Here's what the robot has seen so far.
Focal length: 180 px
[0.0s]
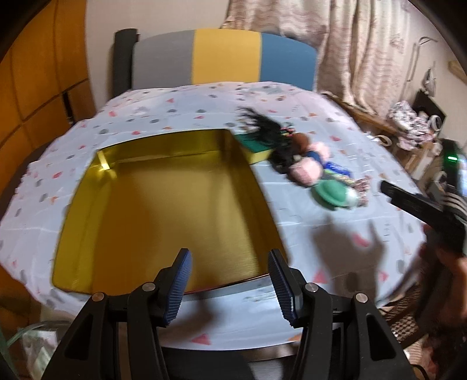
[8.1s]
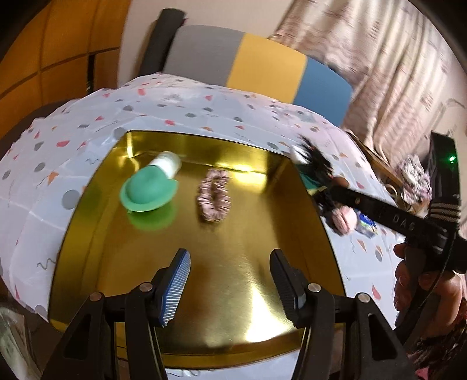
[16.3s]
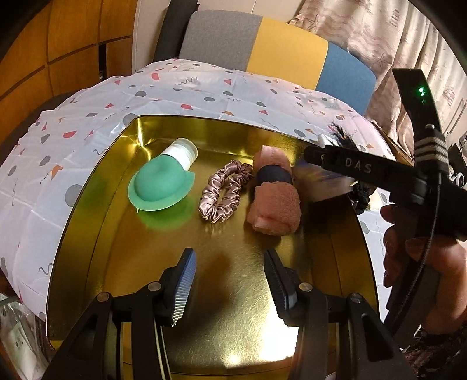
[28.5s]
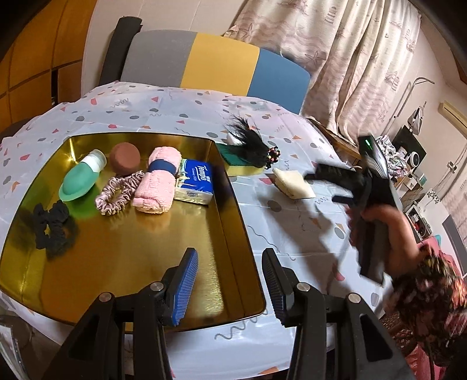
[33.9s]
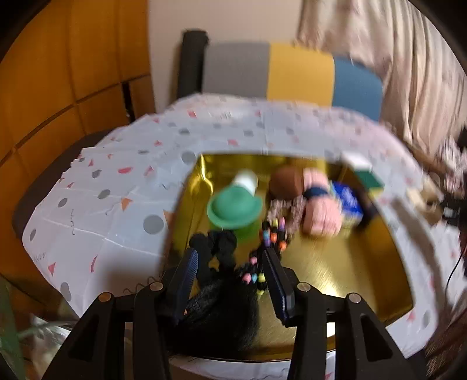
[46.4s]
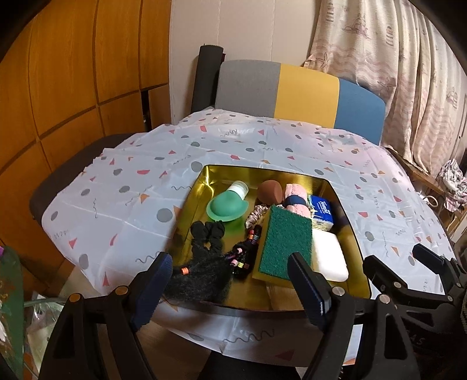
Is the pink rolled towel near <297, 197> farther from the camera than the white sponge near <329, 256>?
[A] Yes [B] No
A
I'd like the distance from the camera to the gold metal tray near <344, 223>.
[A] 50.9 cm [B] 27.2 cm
B
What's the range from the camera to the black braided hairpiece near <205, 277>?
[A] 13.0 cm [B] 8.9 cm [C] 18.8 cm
C
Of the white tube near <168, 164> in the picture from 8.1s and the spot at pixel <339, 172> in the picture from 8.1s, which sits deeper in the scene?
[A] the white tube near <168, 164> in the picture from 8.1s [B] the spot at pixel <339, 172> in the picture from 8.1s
B
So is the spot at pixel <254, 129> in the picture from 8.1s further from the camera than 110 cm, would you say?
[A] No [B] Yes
A
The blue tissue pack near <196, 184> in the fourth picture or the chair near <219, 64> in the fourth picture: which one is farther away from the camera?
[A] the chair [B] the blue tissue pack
A
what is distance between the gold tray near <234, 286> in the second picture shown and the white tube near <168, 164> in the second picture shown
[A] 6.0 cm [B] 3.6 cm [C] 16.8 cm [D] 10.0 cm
C
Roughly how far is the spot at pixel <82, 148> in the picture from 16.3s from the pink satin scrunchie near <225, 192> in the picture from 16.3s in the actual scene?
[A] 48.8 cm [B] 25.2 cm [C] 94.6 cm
B
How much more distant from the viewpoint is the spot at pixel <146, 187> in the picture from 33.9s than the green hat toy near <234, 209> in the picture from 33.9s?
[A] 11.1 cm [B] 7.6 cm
B
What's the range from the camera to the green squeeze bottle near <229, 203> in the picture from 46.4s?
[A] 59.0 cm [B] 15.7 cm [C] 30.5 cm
C
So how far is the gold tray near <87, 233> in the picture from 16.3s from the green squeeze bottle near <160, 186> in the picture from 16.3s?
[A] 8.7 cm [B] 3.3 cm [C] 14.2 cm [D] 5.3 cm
A
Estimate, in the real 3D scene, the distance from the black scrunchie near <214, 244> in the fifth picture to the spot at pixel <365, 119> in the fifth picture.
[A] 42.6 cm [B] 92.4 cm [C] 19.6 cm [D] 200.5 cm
B
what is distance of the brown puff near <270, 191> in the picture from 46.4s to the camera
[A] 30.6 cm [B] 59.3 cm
A
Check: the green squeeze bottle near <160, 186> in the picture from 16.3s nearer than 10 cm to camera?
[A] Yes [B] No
B
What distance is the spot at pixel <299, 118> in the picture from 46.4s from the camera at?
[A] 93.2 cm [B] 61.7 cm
A
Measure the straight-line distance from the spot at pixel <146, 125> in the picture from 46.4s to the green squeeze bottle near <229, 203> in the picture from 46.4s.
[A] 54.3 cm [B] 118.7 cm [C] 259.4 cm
B
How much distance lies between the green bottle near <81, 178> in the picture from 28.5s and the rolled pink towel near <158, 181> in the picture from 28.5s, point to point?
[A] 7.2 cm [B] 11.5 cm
B
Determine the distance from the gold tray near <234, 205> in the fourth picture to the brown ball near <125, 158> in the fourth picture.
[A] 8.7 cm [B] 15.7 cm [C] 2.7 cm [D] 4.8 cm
B
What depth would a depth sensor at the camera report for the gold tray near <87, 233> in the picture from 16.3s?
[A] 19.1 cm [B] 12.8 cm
B
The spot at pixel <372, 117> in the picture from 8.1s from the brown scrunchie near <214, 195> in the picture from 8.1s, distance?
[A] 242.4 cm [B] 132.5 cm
B
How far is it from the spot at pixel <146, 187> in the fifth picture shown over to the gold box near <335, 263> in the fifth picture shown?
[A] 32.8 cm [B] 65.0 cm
A
